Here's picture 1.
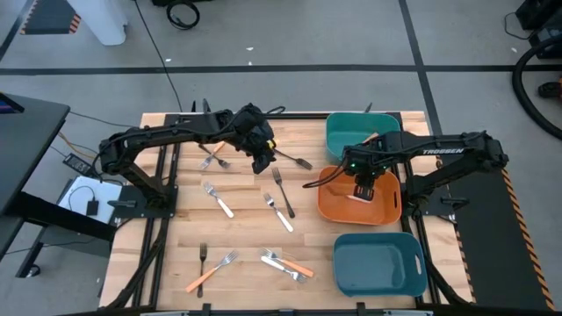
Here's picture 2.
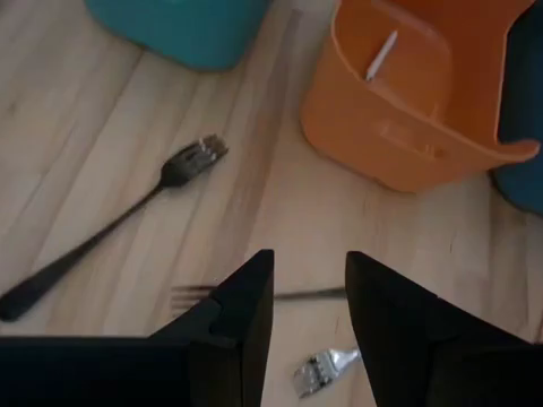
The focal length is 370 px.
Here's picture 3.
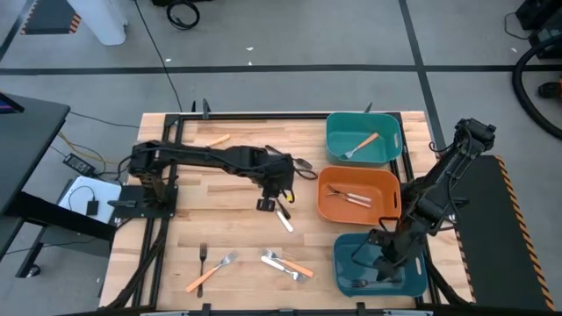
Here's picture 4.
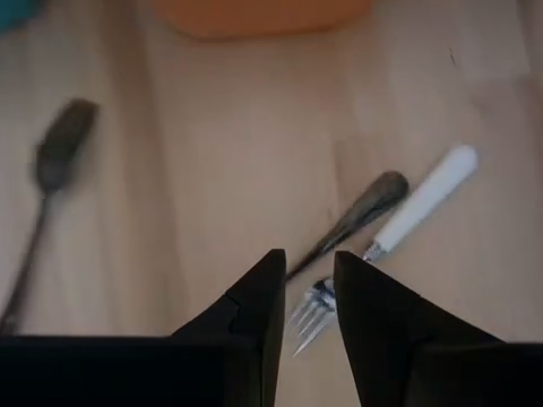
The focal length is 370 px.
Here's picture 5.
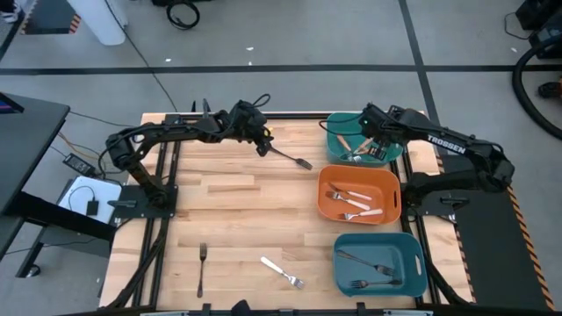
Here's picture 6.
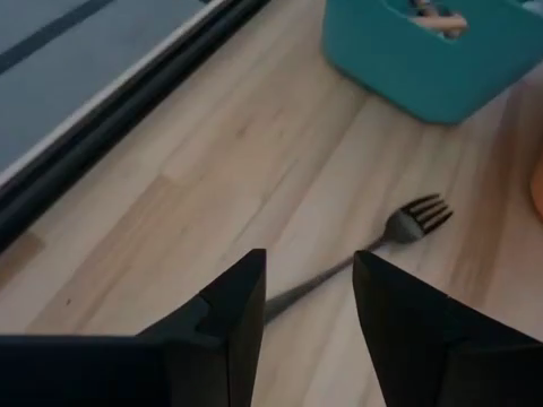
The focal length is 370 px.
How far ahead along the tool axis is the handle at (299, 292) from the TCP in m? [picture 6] 0.101 m
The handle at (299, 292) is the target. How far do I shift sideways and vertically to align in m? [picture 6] 0.000 m to the left; 0.073 m down
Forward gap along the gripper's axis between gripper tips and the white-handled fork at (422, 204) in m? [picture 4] 0.120 m
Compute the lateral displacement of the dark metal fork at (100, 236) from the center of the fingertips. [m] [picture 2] 0.147 m to the left
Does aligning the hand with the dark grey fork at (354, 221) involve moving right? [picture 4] Yes
